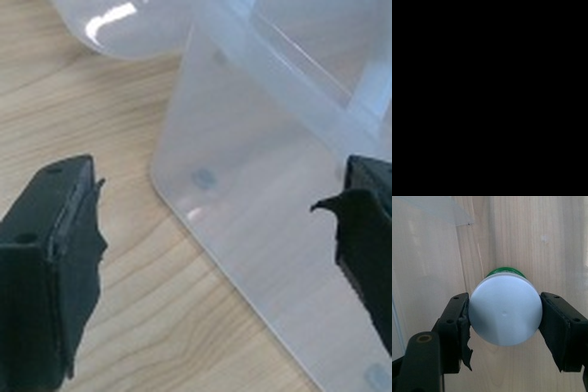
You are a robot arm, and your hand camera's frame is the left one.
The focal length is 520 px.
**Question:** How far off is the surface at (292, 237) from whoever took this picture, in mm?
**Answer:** 200 mm

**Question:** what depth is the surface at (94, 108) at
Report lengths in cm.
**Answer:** 27.0 cm

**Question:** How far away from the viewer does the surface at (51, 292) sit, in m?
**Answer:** 0.077 m

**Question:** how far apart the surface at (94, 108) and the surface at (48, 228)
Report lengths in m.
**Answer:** 0.199 m

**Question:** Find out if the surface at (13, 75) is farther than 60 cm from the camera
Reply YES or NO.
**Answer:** NO

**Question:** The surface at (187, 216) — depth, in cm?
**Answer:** 23.4 cm

